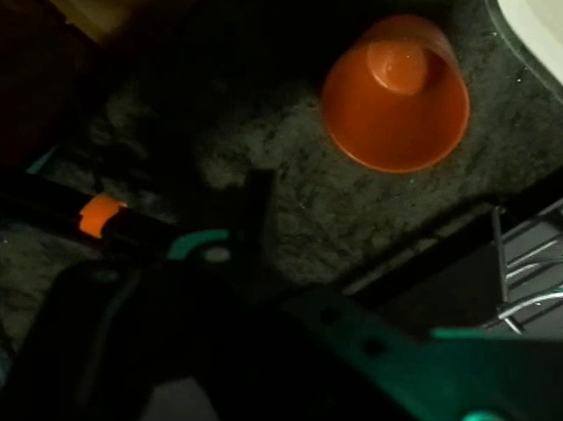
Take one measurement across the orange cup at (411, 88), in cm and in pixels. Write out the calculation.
Actual span ≈ 8.0 cm
Edge pixels: (347, 153), (452, 48)
Span in the image = sqrt((452 - 347)^2 + (153 - 48)^2) = 148 px
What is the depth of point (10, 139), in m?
1.082
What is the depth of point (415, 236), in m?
0.456
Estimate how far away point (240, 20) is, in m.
0.412
